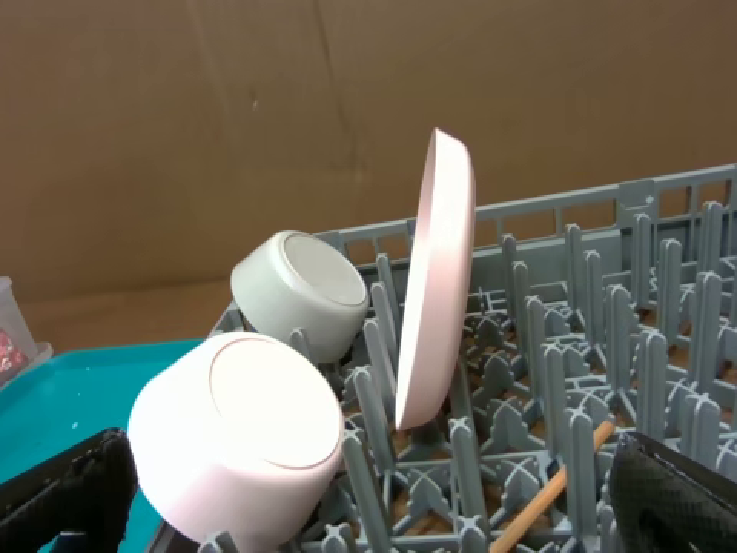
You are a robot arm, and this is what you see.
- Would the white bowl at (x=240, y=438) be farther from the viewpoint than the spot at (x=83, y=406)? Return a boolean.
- False
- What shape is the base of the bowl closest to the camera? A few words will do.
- Round, like a circle
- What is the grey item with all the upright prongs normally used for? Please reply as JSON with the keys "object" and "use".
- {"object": "dish rack", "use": "holding dishes while they are washed or dried"}
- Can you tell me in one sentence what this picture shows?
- Two pale bowls and a pink plate sit in a grey plastic dish rack, with a teal tray to the left and a plain brown surface behind.
